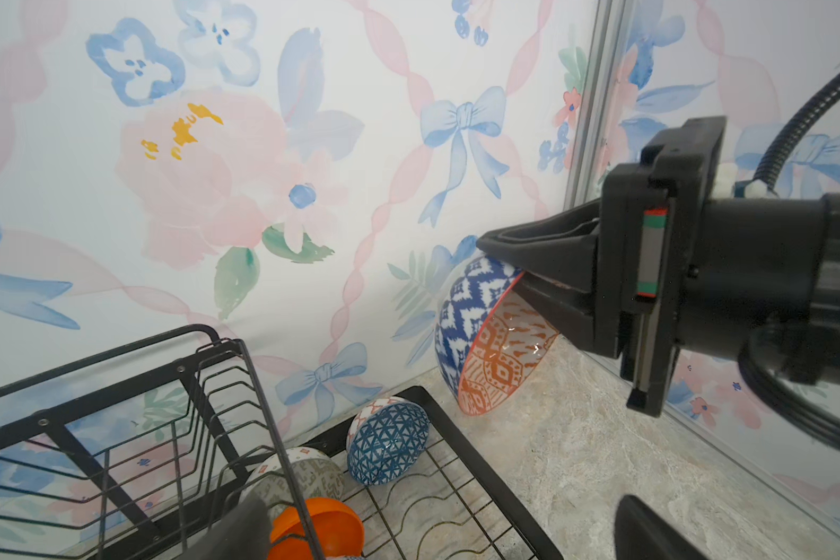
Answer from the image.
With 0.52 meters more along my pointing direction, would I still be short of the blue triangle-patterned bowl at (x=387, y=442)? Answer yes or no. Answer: no
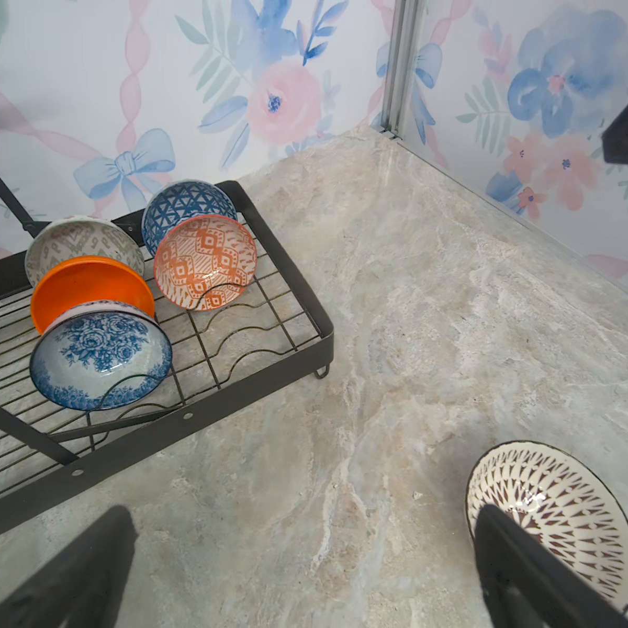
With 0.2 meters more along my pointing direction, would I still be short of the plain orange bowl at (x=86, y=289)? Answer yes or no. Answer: yes
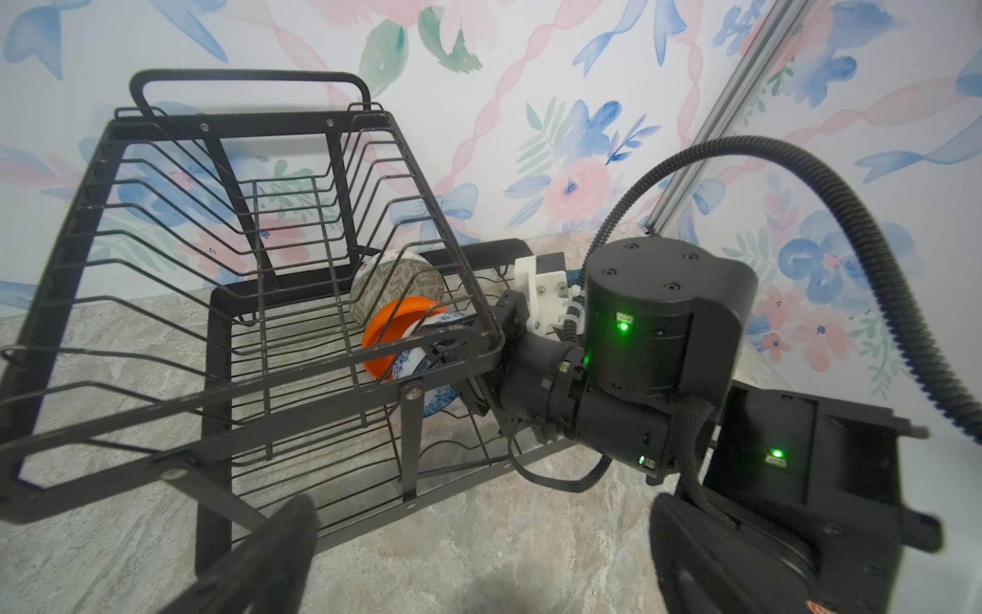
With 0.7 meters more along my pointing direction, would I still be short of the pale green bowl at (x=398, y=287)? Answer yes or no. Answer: no
